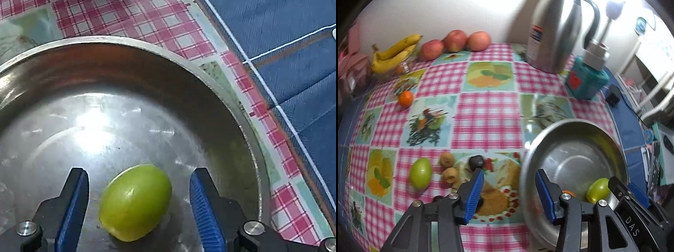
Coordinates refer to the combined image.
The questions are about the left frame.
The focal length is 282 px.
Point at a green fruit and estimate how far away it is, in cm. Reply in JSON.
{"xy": [135, 201], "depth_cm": 15.0}
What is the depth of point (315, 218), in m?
0.173
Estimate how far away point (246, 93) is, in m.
0.222
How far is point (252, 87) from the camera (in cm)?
22.5
